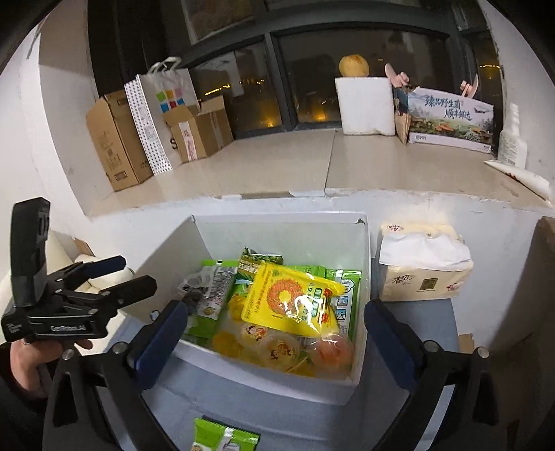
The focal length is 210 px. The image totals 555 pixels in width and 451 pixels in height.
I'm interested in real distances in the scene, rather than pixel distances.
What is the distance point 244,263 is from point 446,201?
12.96 inches

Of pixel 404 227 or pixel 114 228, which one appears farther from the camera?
pixel 114 228

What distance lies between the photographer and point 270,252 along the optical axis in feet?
1.11

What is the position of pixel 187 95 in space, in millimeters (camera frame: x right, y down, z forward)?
(-372, -555, 730)

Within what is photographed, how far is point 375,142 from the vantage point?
48.9 cm

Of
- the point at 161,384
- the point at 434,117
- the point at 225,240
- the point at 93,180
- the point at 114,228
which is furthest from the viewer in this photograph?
the point at 93,180

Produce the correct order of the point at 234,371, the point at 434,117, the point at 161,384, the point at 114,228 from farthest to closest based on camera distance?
the point at 114,228
the point at 434,117
the point at 161,384
the point at 234,371

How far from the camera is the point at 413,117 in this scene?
0.42m

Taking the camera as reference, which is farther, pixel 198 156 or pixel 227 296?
pixel 198 156

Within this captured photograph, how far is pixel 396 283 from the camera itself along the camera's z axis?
0.774 ft

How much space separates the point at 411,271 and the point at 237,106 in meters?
0.86

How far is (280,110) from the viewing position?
0.74m

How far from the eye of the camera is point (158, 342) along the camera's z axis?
67 millimetres

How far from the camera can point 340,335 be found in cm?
21.6

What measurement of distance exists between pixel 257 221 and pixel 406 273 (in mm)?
218

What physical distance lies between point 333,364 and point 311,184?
0.26 metres

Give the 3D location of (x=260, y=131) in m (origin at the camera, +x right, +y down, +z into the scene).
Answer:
(-0.069, -0.387, 0.822)

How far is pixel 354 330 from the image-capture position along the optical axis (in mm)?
233

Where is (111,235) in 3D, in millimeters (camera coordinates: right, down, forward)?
(-594, 25, 599)

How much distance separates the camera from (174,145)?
0.69m

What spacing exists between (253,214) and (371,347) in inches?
9.60

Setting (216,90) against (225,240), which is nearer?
(225,240)

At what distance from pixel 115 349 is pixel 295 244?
275 mm
